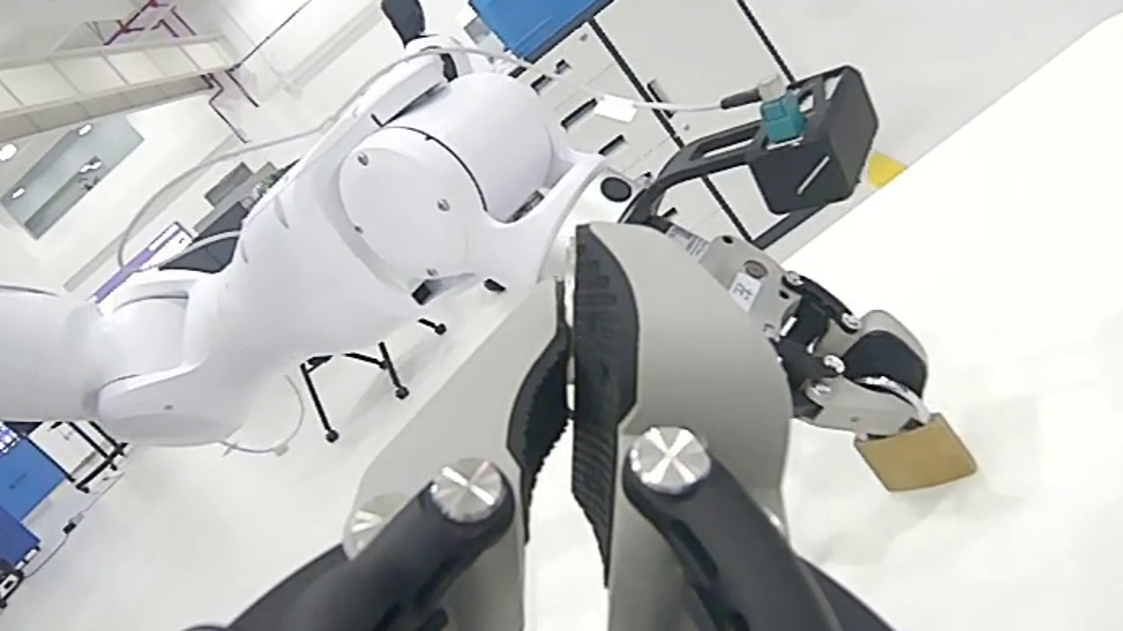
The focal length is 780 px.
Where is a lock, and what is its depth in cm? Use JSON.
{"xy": [919, 446], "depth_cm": 35.2}
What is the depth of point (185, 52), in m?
5.452
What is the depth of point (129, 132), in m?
5.244
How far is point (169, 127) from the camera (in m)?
5.229
